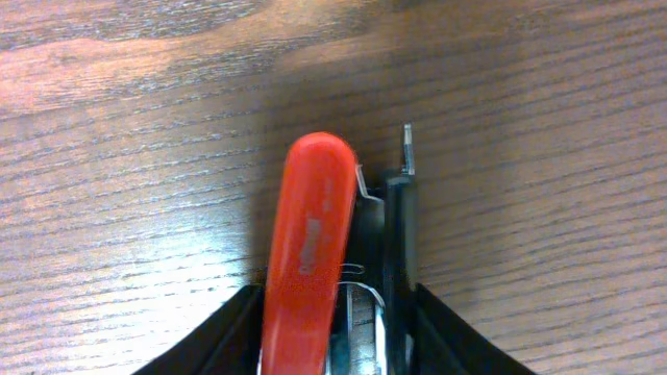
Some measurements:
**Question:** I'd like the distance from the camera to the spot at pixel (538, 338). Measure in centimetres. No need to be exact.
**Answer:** 10cm.

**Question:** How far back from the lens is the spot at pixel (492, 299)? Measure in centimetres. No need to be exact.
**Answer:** 10cm.

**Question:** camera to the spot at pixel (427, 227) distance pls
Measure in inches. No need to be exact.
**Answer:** 4in.

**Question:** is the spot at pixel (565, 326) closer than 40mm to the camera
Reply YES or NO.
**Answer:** NO.

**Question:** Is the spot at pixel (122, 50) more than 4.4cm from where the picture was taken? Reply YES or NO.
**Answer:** YES.

